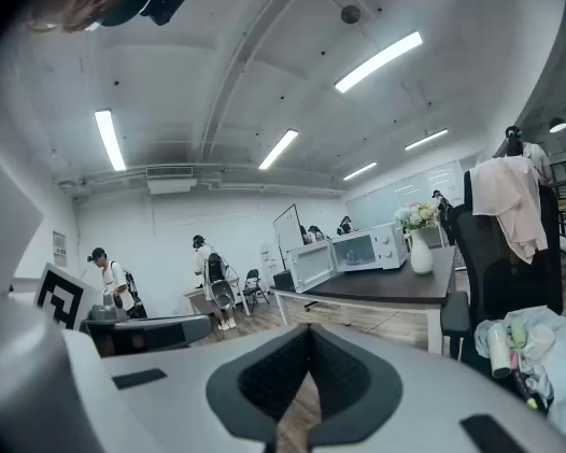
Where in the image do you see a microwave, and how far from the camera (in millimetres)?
[367, 248], 883 mm
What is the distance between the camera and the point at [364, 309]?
Around 1833 mm
